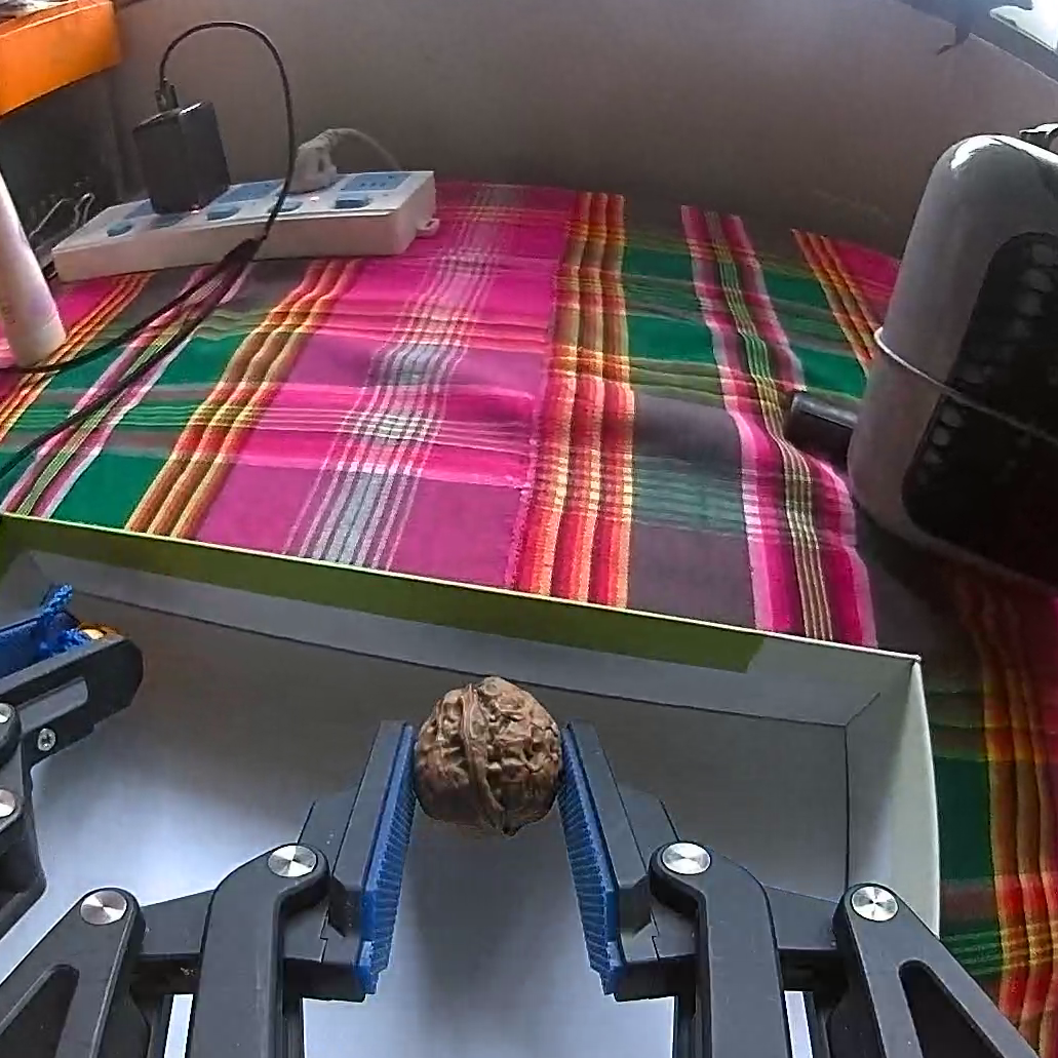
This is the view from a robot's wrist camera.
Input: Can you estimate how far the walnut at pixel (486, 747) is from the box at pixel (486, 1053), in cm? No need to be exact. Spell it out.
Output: seven centimetres
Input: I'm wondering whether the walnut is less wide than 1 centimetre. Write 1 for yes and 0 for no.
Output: 0
